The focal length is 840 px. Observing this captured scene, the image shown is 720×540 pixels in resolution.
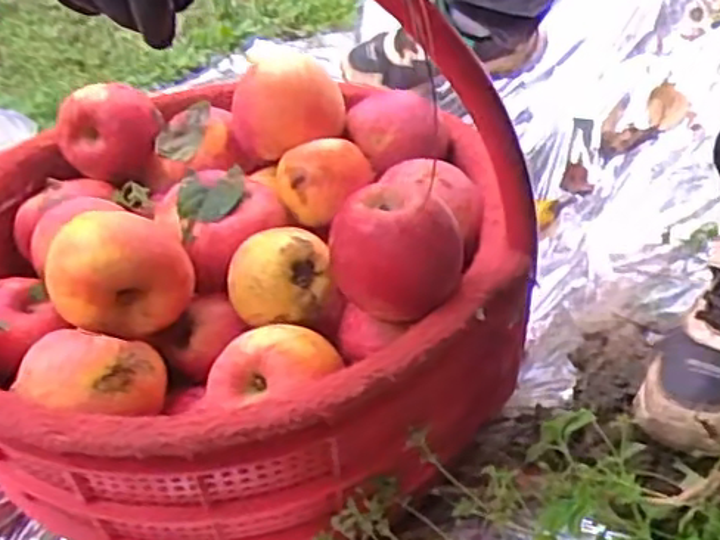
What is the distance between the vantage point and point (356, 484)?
451mm

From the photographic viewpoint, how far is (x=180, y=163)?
59.2 cm

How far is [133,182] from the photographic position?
1.964 ft

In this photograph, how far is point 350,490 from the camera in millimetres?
451

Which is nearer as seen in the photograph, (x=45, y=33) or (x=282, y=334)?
(x=282, y=334)

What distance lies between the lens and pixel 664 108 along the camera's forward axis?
43.10 inches

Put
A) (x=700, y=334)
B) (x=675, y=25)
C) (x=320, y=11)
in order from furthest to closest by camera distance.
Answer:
(x=675, y=25)
(x=320, y=11)
(x=700, y=334)

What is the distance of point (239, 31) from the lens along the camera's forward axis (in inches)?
45.73

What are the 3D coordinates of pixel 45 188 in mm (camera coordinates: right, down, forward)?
(-231, -60, 618)

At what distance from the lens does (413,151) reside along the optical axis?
1.899 feet

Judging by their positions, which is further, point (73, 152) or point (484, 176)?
point (73, 152)

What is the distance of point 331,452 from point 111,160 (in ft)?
0.999

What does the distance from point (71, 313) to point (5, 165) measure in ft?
0.716

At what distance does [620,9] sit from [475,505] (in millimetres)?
1148

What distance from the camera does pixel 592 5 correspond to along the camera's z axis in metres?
1.363

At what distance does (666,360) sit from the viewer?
1.657 ft

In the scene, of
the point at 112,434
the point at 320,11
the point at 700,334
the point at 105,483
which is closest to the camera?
the point at 112,434

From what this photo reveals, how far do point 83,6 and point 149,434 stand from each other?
0.758 ft

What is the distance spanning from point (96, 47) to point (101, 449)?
1085 millimetres

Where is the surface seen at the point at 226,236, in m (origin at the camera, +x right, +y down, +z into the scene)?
(-0.080, -0.020, 0.506)

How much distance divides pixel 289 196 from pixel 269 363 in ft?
0.457

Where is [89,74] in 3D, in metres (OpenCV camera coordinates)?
(-0.397, -0.287, 1.235)
